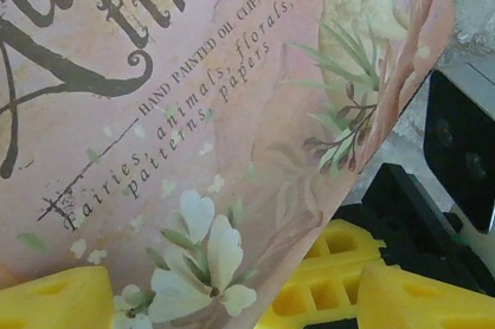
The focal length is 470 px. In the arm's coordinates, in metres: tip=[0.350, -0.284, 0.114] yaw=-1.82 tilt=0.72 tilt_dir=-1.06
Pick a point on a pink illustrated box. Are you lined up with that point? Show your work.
Pink illustrated box: at (79, 11)
Where the gripper would land if it went straight down: (199, 274)
Error right in the picture ≈ -0.027 m
Error up in the picture ≈ 0.055 m
Picture right, in the arm's axes = (cos(yaw), sin(yaw)) = (cos(-1.82), sin(-1.82)) = (-0.247, -0.969)
Picture up, in the arm's axes = (-sin(yaw), cos(yaw)) = (0.969, -0.247)
Move = error right × picture right + error up × picture up = -0.027 × (-0.247, -0.969) + 0.055 × (0.969, -0.247) = (0.060, 0.013) m
Target = tip + move = (0.350, -0.284) + (0.060, 0.013) = (0.410, -0.271) m
Length of the move = √(0.060² + 0.013²) = 0.061 m
Lined up (within 0.02 m)? 0.061 ≥ 0.02, so no
